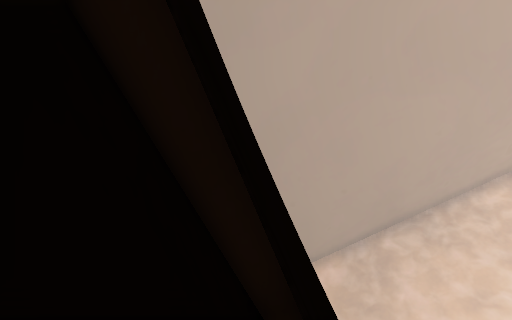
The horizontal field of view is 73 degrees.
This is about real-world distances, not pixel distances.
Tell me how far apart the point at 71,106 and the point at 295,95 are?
1.485 feet

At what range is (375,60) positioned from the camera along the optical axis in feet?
2.063

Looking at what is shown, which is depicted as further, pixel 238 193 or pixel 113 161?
pixel 238 193

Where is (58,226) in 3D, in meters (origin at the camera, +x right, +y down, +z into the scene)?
(-0.083, 0.028, 0.146)

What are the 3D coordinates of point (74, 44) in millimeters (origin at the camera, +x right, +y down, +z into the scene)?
(-143, -91, 275)

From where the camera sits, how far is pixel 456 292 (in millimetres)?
834

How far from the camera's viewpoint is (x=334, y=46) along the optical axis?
1.919 ft

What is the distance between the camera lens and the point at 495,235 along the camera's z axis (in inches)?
35.65

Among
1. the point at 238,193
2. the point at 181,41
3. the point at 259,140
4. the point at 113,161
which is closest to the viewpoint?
the point at 113,161

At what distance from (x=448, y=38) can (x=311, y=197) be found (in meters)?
0.421

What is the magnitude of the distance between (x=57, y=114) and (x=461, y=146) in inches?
36.34

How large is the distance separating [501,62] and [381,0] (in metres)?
0.364

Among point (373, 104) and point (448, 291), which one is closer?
point (373, 104)

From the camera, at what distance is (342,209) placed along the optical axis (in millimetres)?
876

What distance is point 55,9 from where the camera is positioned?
0.266m

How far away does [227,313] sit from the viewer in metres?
0.413

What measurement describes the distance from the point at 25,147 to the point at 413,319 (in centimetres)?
90.1

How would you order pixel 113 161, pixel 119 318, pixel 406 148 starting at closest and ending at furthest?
pixel 119 318 → pixel 113 161 → pixel 406 148

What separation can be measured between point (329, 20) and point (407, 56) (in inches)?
7.52

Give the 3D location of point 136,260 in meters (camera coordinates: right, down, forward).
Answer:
(-0.073, 0.061, 0.213)

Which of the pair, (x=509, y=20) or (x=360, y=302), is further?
(x=360, y=302)

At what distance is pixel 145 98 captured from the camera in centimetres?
37.7

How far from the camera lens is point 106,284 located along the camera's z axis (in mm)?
165
